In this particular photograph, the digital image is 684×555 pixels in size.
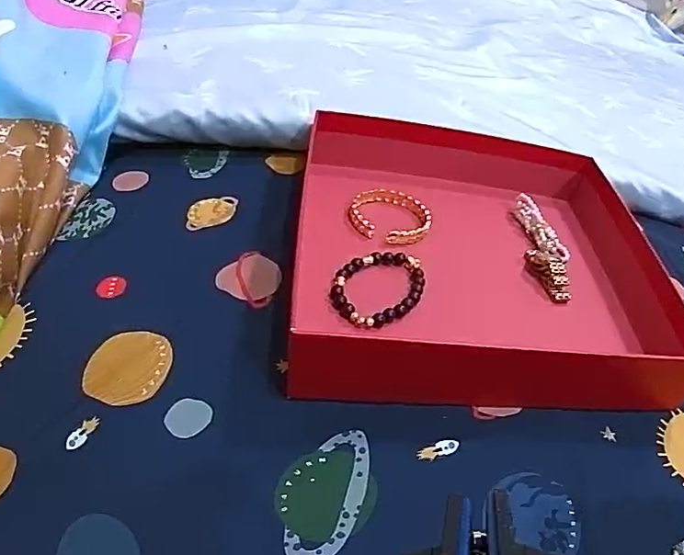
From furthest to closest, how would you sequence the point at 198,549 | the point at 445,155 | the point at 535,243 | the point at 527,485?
the point at 445,155
the point at 535,243
the point at 527,485
the point at 198,549

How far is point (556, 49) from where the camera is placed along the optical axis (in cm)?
77.2

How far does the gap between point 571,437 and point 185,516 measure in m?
0.206

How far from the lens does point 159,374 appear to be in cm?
28.7

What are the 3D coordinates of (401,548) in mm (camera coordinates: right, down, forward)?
(23, 119, 228)

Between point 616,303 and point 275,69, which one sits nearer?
point 616,303

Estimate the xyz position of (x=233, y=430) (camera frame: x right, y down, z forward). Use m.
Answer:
(-0.055, 0.072, 0.267)

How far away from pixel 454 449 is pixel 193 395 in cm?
13.7

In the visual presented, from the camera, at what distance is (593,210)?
0.438 metres

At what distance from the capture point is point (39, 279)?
0.336m

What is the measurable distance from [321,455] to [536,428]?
0.118m

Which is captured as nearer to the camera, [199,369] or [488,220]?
[199,369]

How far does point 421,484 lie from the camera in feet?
0.832

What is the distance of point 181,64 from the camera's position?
0.493 m

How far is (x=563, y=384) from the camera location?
281mm

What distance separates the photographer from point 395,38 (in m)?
0.636

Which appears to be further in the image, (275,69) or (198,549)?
(275,69)

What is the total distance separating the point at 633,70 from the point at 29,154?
2.888 feet

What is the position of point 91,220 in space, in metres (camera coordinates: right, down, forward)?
(-0.185, -0.046, 0.386)

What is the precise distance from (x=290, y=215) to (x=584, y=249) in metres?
0.233

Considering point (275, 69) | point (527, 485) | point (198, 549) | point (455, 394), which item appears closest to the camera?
point (198, 549)

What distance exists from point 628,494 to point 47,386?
320mm

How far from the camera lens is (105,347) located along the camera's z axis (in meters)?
0.298
